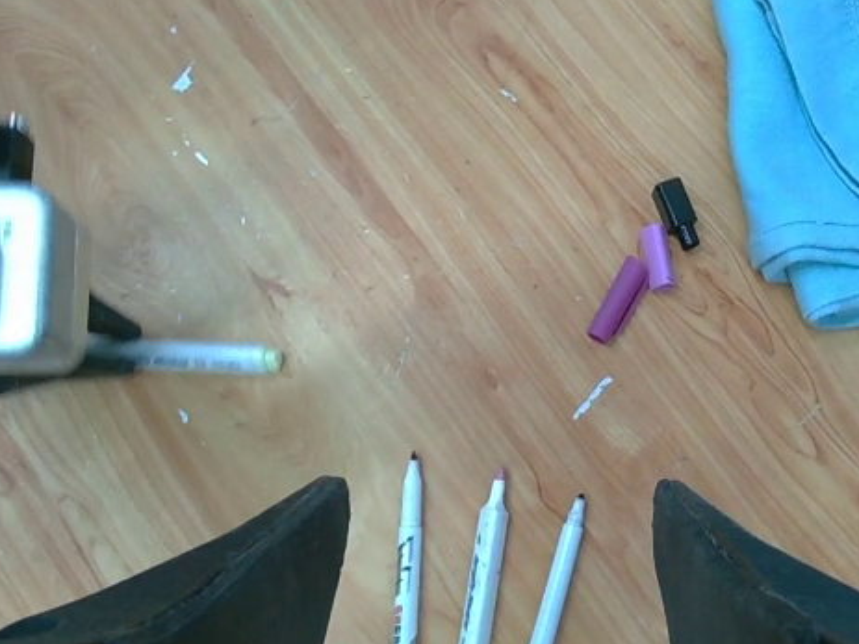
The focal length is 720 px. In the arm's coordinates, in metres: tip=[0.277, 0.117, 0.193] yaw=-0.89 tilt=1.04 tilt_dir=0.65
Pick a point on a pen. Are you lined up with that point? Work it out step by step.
Pen: at (544, 631)
Where the gripper would land, going straight down: (489, 513)
Gap right in the image ≈ 0.025 m
Gap up in the image ≈ -0.051 m
Image right, in the arm's axes = (cos(yaw), sin(yaw)) = (cos(-0.89), sin(-0.89)) = (0.629, -0.777)
Image up, in the arm's axes = (-sin(yaw), cos(yaw)) = (0.777, 0.629)
Move = gap right × image right + gap up × image up = 0.025 × (0.629, -0.777) + (-0.051) × (0.777, 0.629) = (-0.024, -0.052) m
Target = tip + move = (0.277, 0.117) + (-0.024, -0.052) = (0.253, 0.065) m
Length of the move = √((-0.024)² + (-0.052)²) = 0.057 m
Lined up (within 0.02 m)? 0.057 ≥ 0.02, so no
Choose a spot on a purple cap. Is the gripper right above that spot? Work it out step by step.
Purple cap: at (618, 305)
Where the gripper would land, going straight down: (489, 513)
Gap right in the image ≈ 0.059 m
Gap up in the image ≈ 0.095 m
Image right, in the arm's axes = (cos(yaw), sin(yaw)) = (cos(-0.89), sin(-0.89)) = (0.629, -0.777)
Image up, in the arm's axes = (-sin(yaw), cos(yaw)) = (0.777, 0.629)
Move = gap right × image right + gap up × image up = 0.059 × (0.629, -0.777) + 0.095 × (0.777, 0.629) = (0.111, 0.014) m
Target = tip + move = (0.277, 0.117) + (0.111, 0.014) = (0.388, 0.131) m
Length of the move = √(0.111² + 0.014²) = 0.112 m
Lined up (within 0.02 m)? 0.112 ≥ 0.02, so no
